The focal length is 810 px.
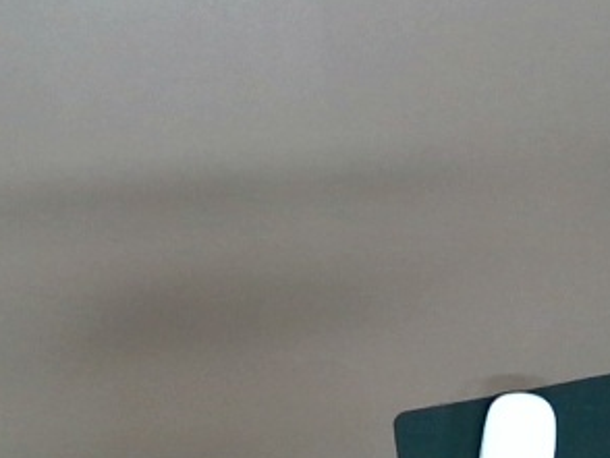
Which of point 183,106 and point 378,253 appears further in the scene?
point 378,253

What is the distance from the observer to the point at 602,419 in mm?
670

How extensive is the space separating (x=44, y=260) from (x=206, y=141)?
0.488 ft

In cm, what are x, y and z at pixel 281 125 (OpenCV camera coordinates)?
(-1.8, -7.5, 57.9)

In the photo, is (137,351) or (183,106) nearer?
(183,106)

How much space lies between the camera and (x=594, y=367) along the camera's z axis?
65.9 centimetres

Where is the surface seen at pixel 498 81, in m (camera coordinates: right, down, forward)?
(0.141, -0.108, 0.589)

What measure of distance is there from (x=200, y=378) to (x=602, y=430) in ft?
1.084

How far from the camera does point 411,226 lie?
611mm

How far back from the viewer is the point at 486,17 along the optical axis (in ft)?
1.887

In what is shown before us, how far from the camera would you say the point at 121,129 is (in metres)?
0.567

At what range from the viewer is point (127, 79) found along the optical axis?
1.832 feet

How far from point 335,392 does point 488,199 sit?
191mm

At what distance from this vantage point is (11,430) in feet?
2.029

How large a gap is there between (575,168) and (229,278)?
273mm

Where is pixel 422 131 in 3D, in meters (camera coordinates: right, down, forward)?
(0.085, -0.072, 0.592)

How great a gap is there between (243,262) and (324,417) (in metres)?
0.145

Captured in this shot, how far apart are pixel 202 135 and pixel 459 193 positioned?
19.7 centimetres

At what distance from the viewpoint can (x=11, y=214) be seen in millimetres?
574

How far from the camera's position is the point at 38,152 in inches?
22.24

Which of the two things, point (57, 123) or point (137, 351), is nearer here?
point (57, 123)
